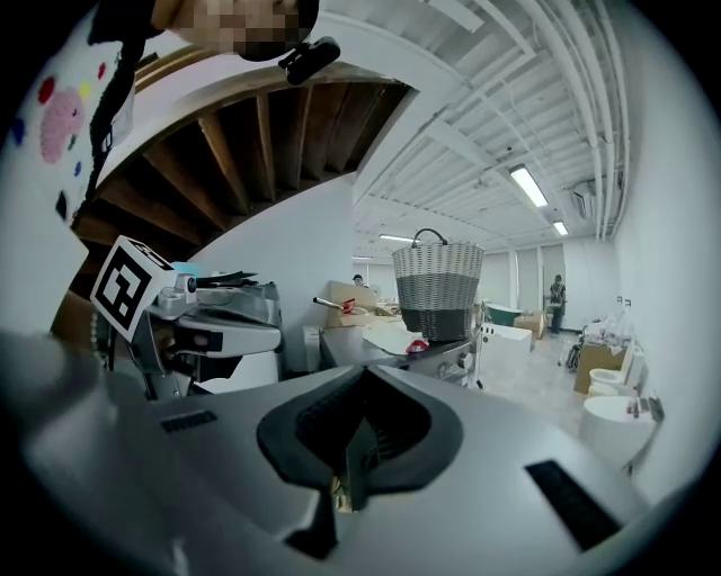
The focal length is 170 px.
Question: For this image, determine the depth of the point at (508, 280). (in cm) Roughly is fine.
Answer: About 437 cm

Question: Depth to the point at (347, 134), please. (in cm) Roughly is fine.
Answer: About 119 cm

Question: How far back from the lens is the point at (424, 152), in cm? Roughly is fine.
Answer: About 163 cm

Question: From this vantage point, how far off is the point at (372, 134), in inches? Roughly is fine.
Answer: About 54 in

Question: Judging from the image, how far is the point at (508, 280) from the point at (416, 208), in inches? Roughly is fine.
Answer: About 155 in

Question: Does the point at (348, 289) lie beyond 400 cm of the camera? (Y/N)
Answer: N

